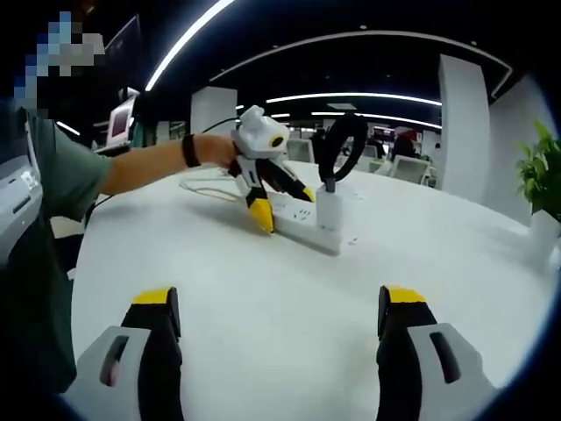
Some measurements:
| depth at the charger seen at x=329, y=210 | 21.8 cm. |
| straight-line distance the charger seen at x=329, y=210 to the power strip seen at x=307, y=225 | 4.0 cm. |
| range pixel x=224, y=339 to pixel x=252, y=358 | 2.7 cm. |
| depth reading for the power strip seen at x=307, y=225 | 24.4 cm. |
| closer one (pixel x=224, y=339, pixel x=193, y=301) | Pixel x=224, y=339. |
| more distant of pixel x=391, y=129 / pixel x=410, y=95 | Pixel x=391, y=129. |
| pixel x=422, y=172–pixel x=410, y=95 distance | 348.3 cm. |
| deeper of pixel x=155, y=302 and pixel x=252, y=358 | Pixel x=252, y=358. |
